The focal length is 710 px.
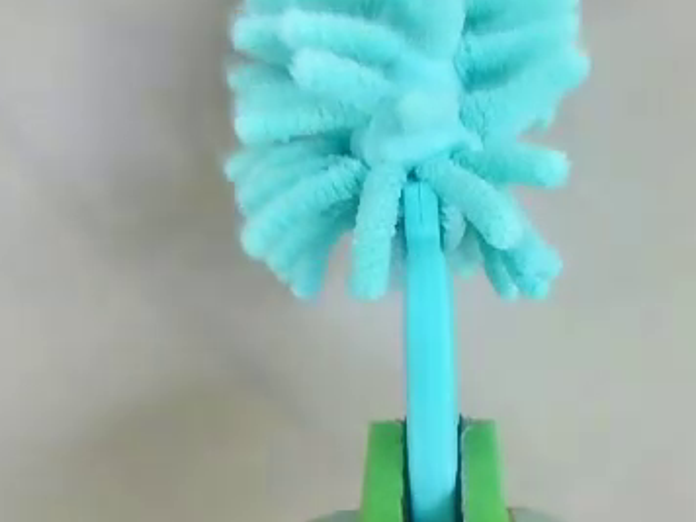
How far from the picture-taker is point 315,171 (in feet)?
0.417

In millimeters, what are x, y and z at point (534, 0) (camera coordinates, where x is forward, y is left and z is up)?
(127, -35, 50)

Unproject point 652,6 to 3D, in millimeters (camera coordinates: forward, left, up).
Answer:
(289, -136, 118)

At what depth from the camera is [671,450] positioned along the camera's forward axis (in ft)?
1.030

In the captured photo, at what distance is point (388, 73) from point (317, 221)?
0.099 feet

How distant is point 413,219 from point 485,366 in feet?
0.563

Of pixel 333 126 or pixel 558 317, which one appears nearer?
pixel 333 126

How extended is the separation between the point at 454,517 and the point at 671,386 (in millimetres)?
233

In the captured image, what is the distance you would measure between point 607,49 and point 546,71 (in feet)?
0.603

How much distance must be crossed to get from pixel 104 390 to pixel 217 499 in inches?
2.40

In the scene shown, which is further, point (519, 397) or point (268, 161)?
point (519, 397)

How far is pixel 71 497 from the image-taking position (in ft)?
0.814

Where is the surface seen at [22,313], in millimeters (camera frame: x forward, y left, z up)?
(239, 118, -18)

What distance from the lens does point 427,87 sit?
120 millimetres

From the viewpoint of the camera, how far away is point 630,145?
292mm

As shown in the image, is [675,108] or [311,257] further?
[675,108]

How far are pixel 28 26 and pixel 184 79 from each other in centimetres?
6.3

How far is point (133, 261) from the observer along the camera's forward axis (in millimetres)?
247

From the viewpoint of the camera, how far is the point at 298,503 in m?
0.271

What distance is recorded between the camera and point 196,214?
0.252m

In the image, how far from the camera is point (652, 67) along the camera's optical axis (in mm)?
291
